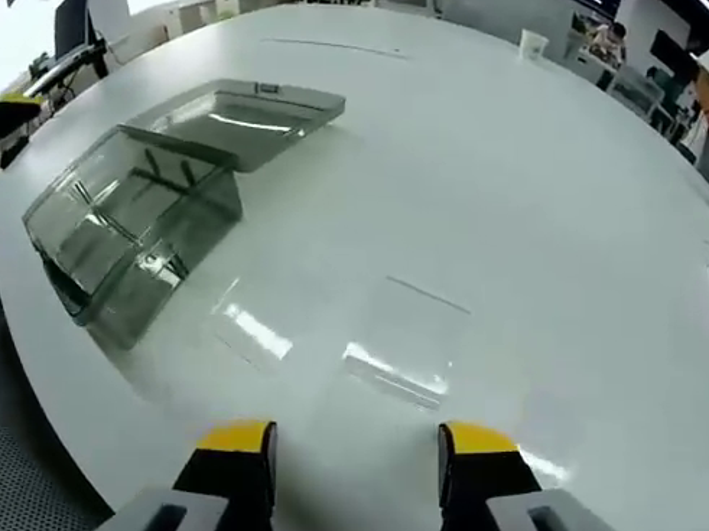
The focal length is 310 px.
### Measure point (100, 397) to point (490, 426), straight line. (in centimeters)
About 20.5 cm.

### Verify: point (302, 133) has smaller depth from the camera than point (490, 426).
Nope.

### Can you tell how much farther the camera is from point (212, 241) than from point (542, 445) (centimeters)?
About 5.3 cm.

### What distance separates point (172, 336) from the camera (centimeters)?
About 13.6 cm.

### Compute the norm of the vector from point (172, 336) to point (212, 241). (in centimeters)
About 6.0 cm.

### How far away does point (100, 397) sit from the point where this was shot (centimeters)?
About 11.1 cm.

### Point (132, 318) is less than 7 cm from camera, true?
Nope.

